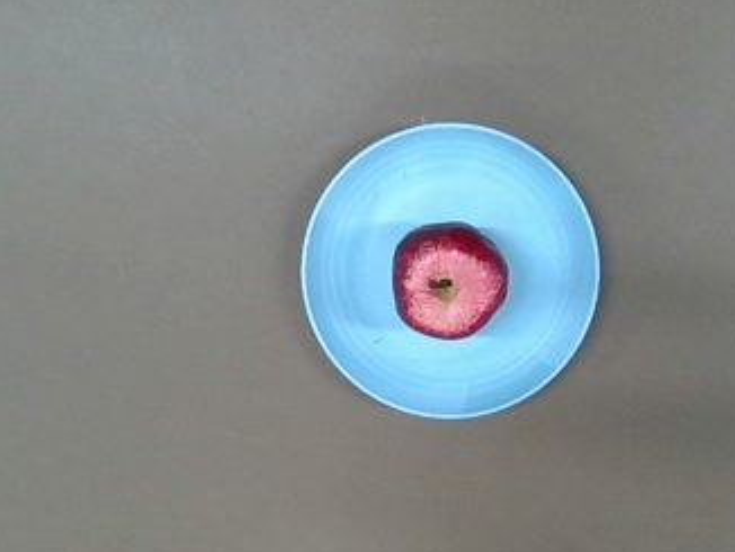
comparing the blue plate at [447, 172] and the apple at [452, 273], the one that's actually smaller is the apple.
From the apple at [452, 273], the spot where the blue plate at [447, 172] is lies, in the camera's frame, 2 mm to the left, 71 mm up and 61 mm forward.
